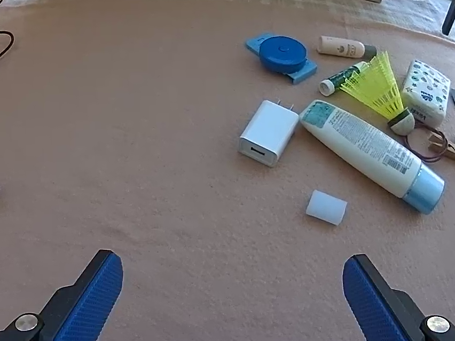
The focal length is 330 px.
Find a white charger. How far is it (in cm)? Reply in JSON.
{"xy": [265, 139], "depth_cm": 26.0}
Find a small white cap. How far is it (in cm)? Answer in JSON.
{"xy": [327, 208], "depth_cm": 24.3}
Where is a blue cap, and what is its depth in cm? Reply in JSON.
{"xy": [425, 191], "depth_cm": 23.9}
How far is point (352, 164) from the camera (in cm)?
26.7
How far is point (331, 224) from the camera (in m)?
0.249
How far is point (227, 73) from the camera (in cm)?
32.7
